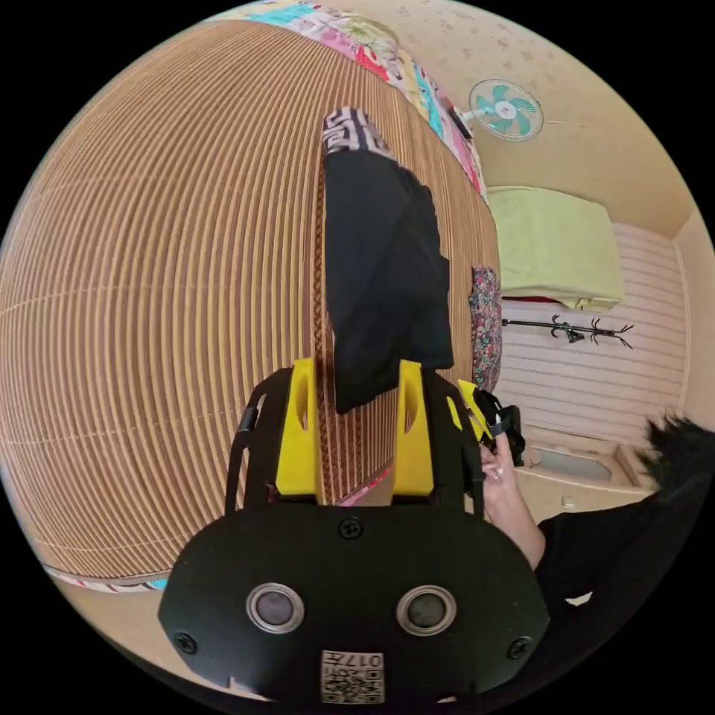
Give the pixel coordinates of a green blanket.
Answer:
(555, 249)

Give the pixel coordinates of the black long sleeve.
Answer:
(383, 275)

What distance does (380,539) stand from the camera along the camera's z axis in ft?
0.142

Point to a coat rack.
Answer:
[574,329]

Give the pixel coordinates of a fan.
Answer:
(506, 109)

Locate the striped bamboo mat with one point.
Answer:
(149, 299)

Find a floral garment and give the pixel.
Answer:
[486, 328]
